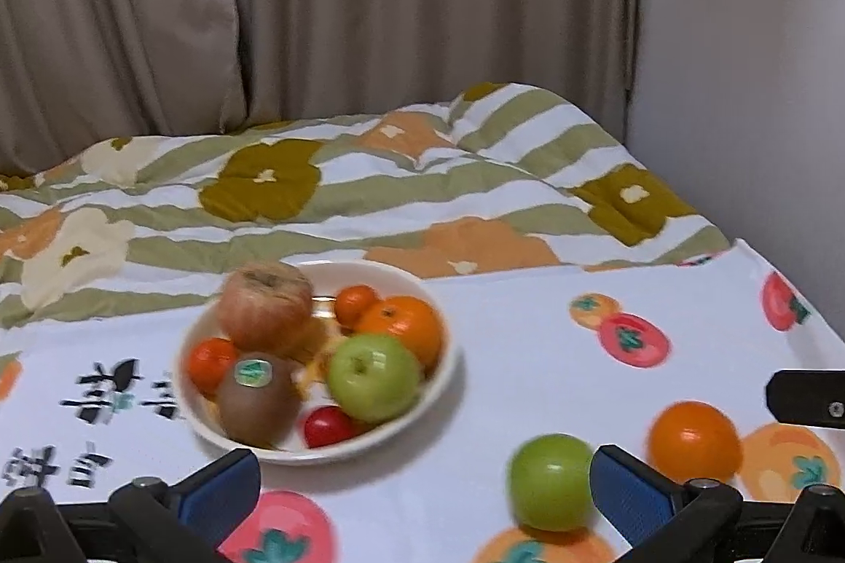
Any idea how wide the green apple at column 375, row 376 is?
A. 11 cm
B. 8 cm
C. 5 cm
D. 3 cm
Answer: C.
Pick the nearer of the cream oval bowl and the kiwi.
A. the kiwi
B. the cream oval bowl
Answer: A.
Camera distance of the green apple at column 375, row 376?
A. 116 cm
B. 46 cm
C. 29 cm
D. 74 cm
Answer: C.
